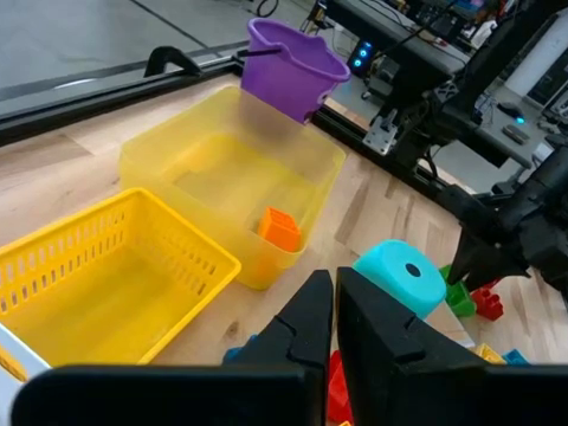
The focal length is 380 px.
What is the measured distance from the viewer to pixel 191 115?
17.49 inches

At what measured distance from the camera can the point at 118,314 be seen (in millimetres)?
300

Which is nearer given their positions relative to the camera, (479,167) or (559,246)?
(559,246)

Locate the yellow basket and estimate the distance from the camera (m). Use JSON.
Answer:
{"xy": [71, 272], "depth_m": 0.301}

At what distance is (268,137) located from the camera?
22.00 inches

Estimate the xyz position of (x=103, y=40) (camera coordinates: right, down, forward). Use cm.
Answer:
(-123.3, -117.8, 266.2)

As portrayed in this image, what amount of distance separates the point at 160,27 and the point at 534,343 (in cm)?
352.3

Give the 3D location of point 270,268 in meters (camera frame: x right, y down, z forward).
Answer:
(-0.012, 0.050, 0.346)

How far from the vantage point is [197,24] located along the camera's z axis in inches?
143.87

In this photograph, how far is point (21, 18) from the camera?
7.922 ft

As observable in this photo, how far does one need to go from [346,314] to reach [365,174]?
0.60 metres

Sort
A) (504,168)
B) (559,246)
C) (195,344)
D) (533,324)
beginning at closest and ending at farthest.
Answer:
(195,344), (559,246), (533,324), (504,168)

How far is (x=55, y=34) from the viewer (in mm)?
2431

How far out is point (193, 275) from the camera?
33.0cm

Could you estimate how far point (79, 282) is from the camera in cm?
30.4

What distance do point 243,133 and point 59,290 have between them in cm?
34.1

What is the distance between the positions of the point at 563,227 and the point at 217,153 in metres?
0.42

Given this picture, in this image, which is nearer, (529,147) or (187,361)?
(187,361)
